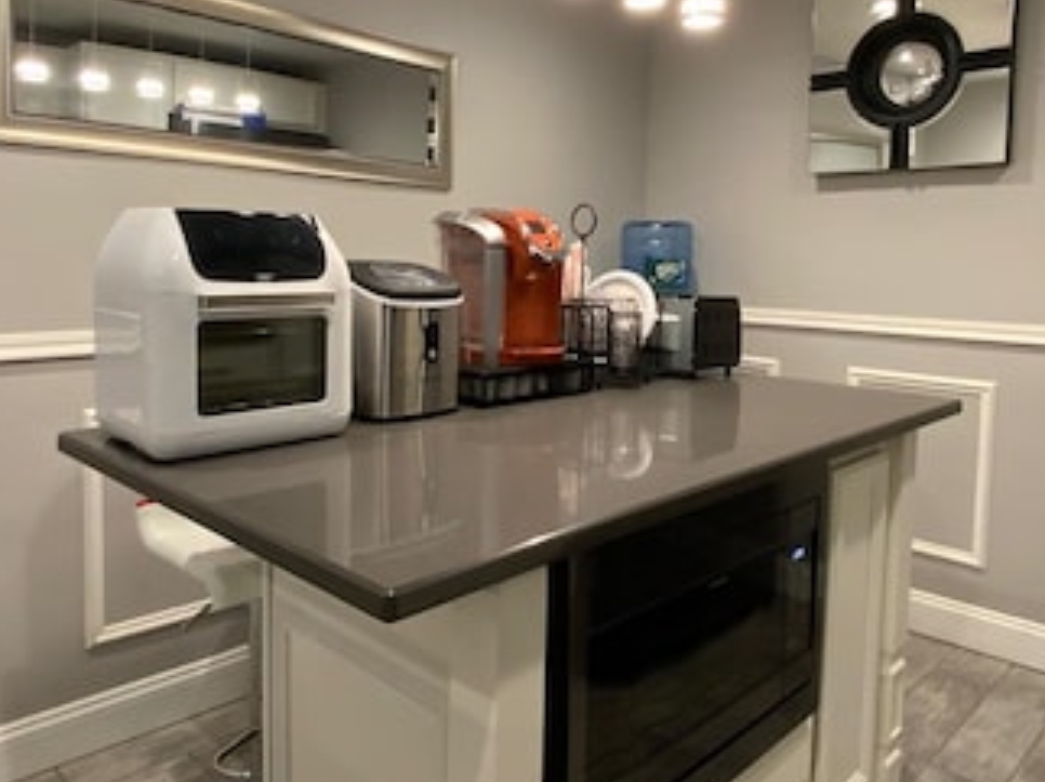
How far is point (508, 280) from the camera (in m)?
1.717
